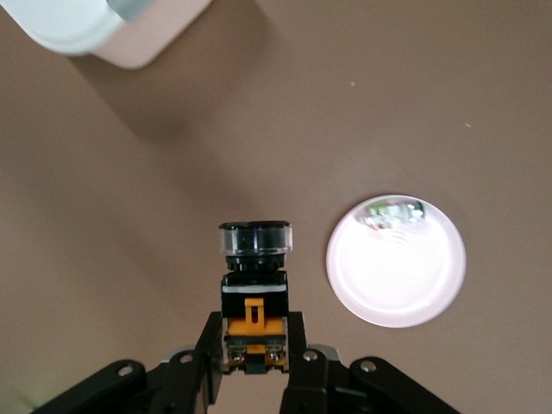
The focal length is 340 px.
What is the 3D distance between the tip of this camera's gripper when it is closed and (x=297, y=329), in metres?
0.03

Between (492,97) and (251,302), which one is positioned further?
(492,97)

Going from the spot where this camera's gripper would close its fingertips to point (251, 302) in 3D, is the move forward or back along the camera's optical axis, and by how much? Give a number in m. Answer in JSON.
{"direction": "back", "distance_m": 0.031}

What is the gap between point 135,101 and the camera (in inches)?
19.29

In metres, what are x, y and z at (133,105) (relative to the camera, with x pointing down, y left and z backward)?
(-0.152, 0.214, -0.491)

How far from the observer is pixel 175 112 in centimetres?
48.6

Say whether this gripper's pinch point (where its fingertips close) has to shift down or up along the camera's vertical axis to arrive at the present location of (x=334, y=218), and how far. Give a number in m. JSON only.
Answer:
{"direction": "up", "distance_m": 0.045}

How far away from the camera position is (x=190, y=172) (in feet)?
1.61

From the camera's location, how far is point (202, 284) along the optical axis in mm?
499

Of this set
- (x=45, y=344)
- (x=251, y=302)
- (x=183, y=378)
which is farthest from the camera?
(x=45, y=344)

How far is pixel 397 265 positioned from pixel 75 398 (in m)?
0.44

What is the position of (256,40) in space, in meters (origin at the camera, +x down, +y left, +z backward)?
(-0.237, 0.031, -0.471)

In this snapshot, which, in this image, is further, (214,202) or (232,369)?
(214,202)

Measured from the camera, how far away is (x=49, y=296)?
1.707ft

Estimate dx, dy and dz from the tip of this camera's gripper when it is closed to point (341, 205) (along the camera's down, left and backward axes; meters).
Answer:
(-0.064, -0.102, -0.312)

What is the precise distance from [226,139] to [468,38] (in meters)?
0.36

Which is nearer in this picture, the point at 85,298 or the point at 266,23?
the point at 266,23

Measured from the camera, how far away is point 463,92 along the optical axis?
452 millimetres

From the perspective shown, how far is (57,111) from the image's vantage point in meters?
0.50

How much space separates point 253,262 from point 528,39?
20.44 inches

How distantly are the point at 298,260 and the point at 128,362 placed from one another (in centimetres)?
38.2

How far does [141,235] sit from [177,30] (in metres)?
0.30

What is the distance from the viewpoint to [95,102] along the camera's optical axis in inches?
19.49

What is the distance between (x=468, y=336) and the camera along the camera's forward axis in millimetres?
472

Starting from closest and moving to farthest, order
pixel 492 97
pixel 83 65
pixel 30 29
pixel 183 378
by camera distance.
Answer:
pixel 183 378
pixel 30 29
pixel 492 97
pixel 83 65

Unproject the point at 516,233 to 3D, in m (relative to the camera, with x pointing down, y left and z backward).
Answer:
(0.035, -0.330, -0.458)

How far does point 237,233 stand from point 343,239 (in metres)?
0.35
